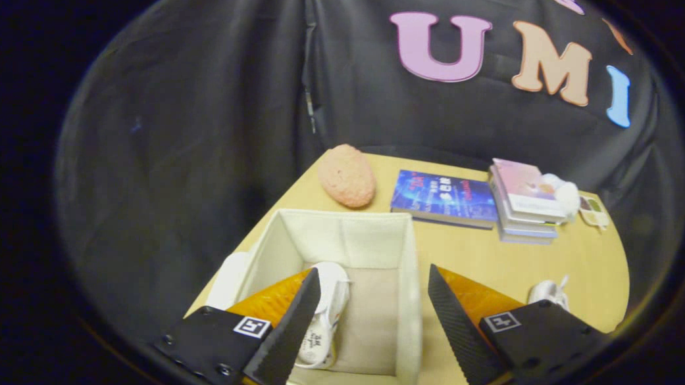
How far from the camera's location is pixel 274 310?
0.299 feet

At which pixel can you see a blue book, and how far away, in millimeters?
(444, 198), 471 millimeters

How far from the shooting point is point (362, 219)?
0.915 feet

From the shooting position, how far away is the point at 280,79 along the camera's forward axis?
0.610m

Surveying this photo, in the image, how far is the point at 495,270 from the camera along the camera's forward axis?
0.329m

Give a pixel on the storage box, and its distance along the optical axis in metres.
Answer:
(370, 255), 0.336 metres

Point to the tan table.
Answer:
(542, 261)

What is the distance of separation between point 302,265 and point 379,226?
0.600 ft

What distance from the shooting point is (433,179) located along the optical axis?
53.8 centimetres

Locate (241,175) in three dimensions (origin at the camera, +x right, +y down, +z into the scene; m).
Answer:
(-0.332, -0.063, 0.652)

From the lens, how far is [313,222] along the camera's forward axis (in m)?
0.301

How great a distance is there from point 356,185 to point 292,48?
59.7 centimetres

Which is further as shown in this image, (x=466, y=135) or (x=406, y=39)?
(x=466, y=135)

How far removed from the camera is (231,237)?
67.3 centimetres

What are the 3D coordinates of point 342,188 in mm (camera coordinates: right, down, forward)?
(0, -9, 485)

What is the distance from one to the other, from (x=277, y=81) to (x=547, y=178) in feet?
3.006

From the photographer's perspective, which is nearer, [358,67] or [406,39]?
[406,39]

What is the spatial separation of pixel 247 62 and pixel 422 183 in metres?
0.649

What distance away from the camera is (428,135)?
0.705 metres
